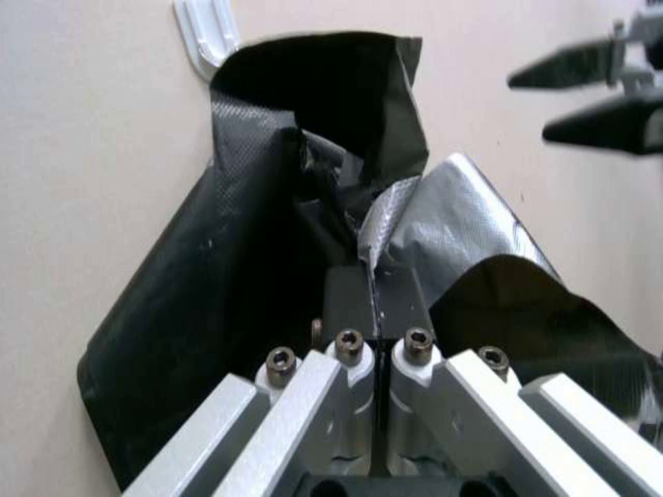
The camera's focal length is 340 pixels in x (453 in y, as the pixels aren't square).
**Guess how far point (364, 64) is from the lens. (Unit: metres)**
0.15 metres

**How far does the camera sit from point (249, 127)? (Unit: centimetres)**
16 centimetres

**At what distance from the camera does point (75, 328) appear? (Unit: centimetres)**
20 centimetres

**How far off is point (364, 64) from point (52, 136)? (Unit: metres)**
0.19 metres

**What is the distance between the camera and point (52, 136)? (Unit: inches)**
8 inches

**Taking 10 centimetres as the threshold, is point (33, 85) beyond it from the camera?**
yes

